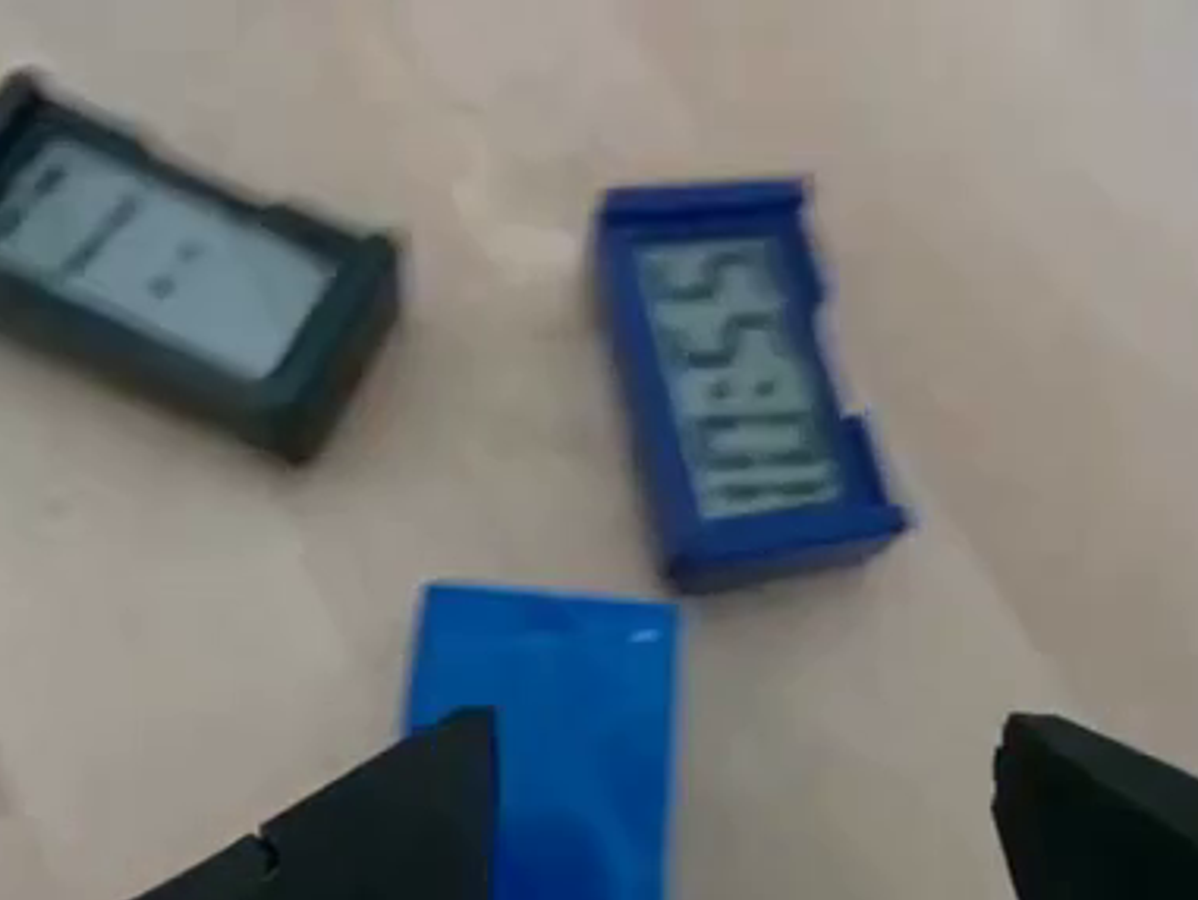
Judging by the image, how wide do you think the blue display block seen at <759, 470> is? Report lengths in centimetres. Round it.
3 centimetres
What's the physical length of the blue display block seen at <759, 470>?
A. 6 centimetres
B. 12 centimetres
A.
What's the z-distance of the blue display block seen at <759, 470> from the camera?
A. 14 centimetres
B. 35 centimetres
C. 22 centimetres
A.
